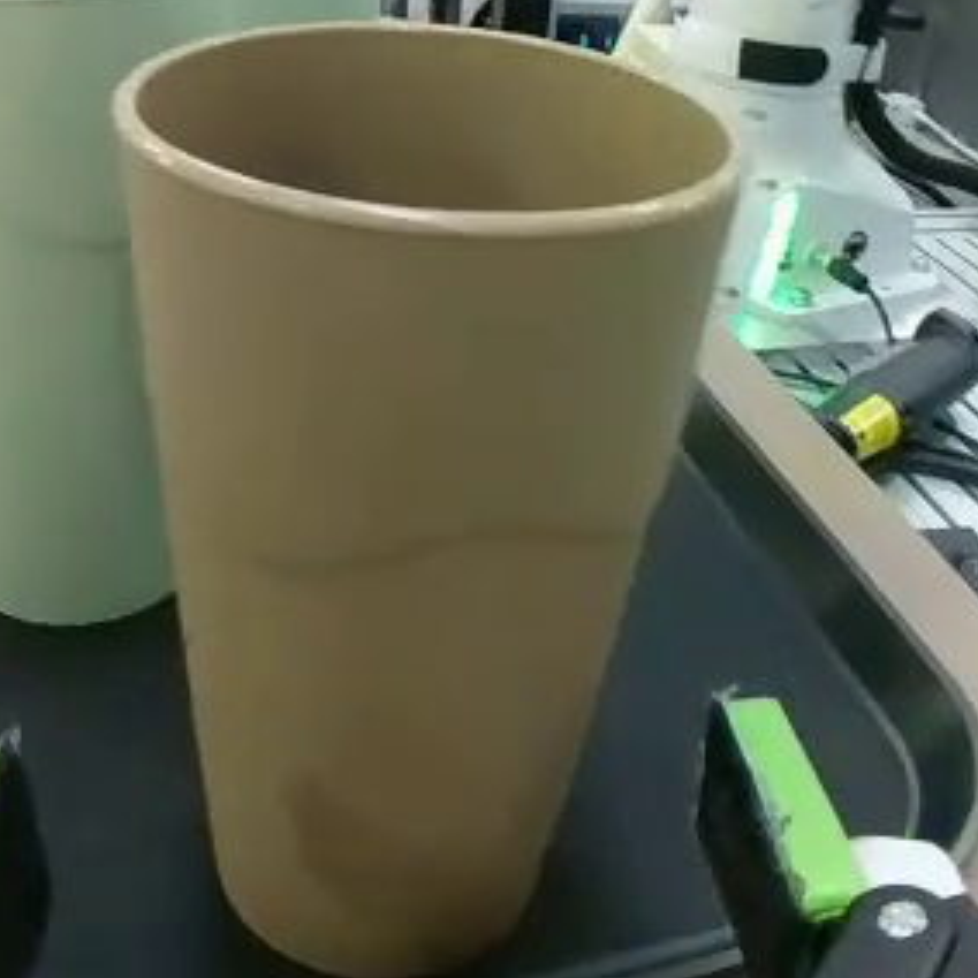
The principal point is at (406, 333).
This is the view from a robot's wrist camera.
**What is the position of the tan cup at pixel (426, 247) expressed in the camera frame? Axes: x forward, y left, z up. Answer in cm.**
(13.3, -0.3, 0.8)

